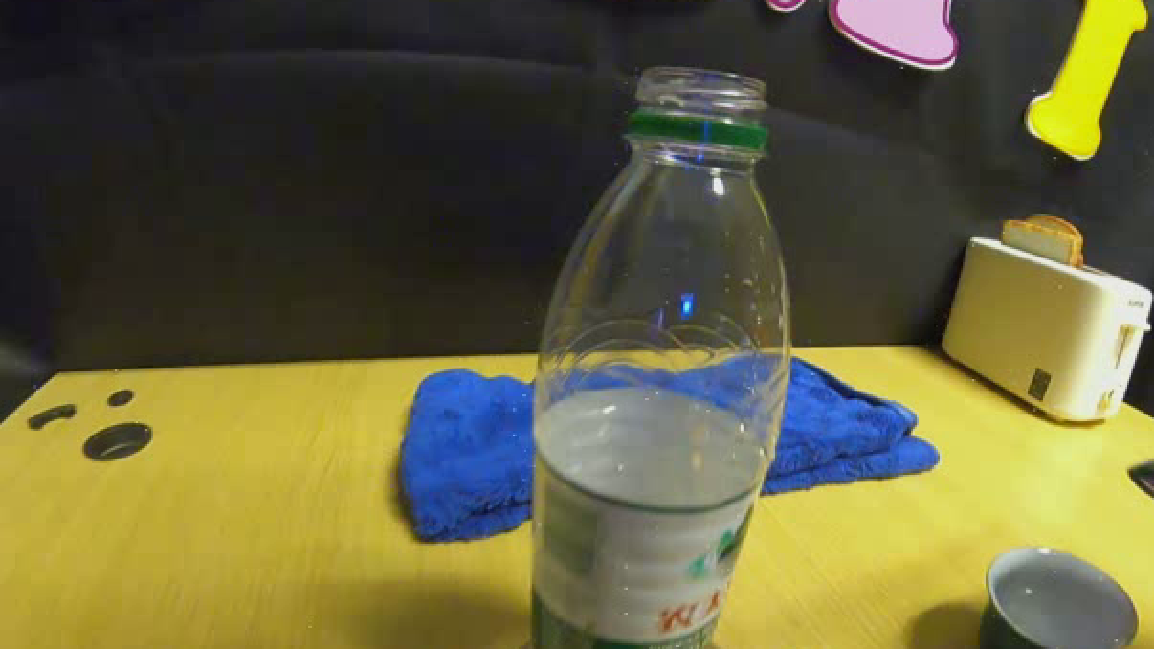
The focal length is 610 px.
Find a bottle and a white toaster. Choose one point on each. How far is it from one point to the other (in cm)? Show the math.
Bottle: pixel (666, 320), depth ≈ 12.6 cm
White toaster: pixel (1049, 320), depth ≈ 49.2 cm
Gap across the image ≈ 42.6 cm
Depth gap = 49.2 − 12.6 = 36.6 cm
Distance = √(gap across the image² + depth gap²) = √(42.6² + 36.6²) = 56.2 cm
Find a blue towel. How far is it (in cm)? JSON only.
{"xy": [846, 439], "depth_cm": 39.2}
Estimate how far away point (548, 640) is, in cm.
18.2
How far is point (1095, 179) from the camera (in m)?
0.561
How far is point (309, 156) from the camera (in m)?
0.342
